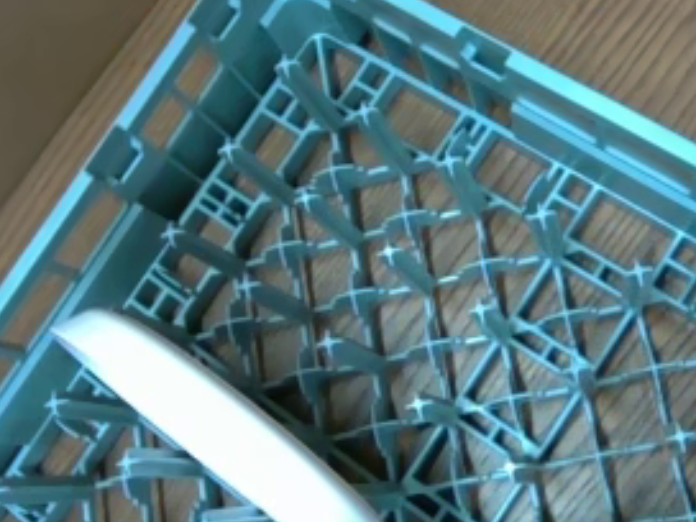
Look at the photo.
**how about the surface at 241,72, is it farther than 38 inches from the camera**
No

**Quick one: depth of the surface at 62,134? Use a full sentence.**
In this image, the depth of the surface at 62,134 is roughly 23.5 inches.

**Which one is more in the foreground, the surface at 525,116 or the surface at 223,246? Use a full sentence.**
In this photo, of the surface at 525,116 and the surface at 223,246, the one closer to the camera is the surface at 525,116.

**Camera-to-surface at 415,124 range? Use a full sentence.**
The surface at 415,124 lies at roughly 19.9 inches from the camera.

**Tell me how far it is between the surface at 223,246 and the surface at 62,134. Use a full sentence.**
A straight line from the surface at 223,246 to the surface at 62,134 would be 6.3 inches long.

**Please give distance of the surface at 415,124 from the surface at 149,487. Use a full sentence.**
A string stretched from the surface at 415,124 to the surface at 149,487 would measure 10.6 inches.

